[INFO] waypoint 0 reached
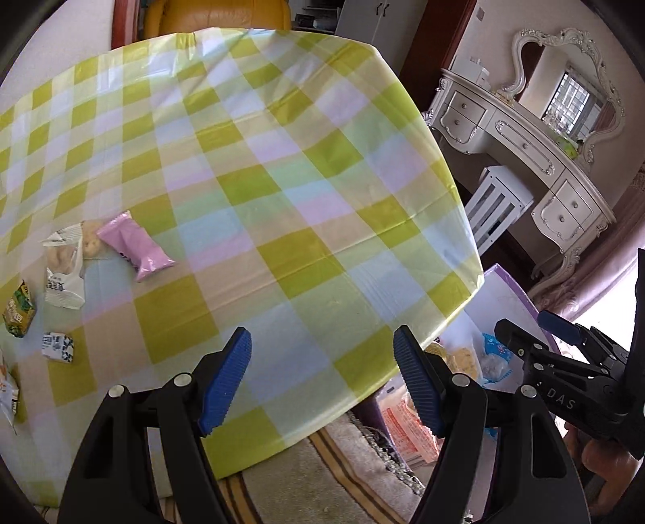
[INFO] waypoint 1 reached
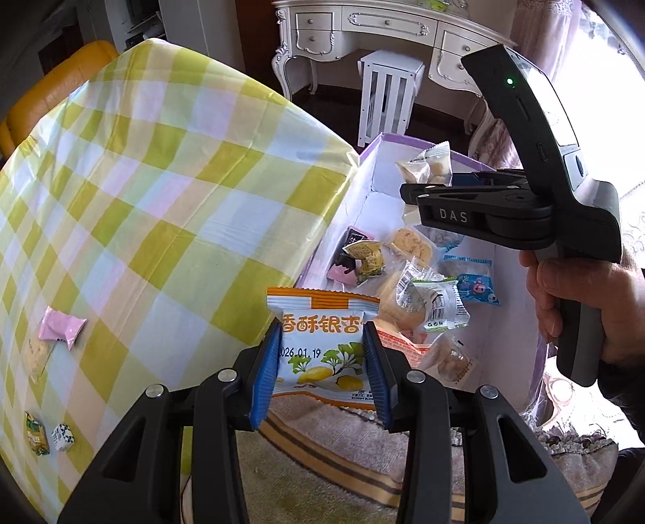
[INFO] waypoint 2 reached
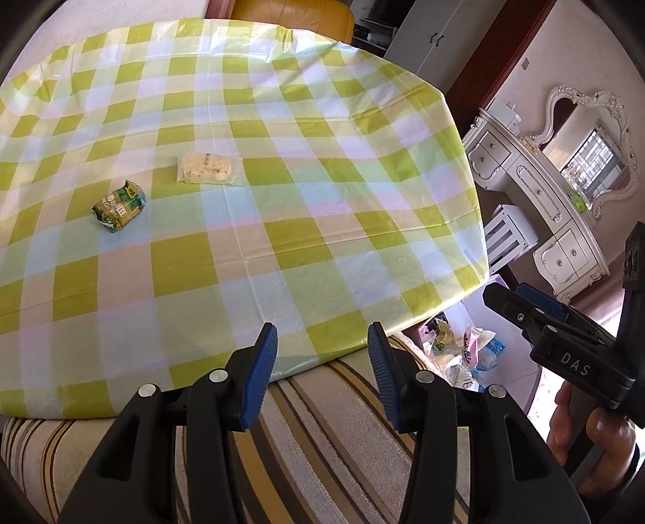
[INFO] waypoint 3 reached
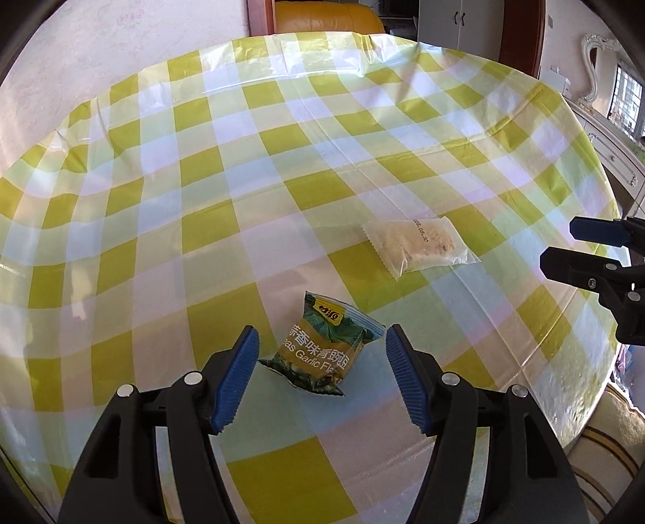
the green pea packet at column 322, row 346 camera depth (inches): 5.0
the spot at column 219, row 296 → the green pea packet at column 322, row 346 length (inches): 3.4
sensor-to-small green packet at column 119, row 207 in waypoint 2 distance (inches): 6.4
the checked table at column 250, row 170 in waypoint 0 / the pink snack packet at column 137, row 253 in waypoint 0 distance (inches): 6.2
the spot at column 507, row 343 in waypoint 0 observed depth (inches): 5.3
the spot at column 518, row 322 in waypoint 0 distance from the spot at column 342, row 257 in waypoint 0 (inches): 13.1
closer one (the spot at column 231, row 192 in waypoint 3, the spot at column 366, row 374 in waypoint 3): spot at column 366, row 374 in waypoint 3
